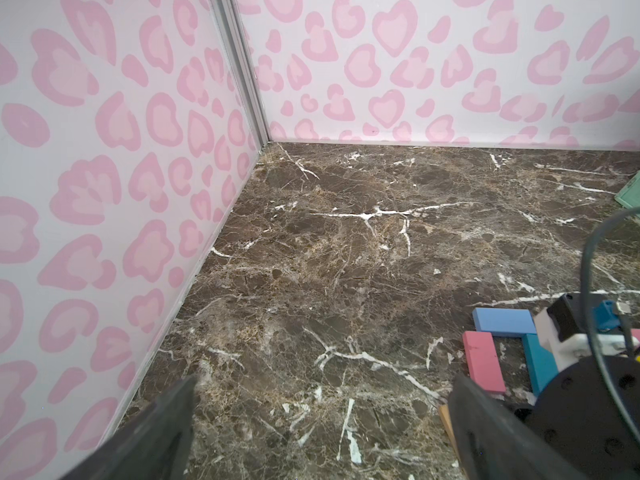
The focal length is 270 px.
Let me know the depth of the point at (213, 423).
About 0.311 m.
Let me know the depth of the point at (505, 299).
About 0.352 m.
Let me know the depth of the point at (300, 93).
About 0.583 m.
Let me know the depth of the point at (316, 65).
About 0.535 m.
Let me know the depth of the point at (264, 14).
About 0.491 m.
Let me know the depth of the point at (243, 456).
About 0.290 m.
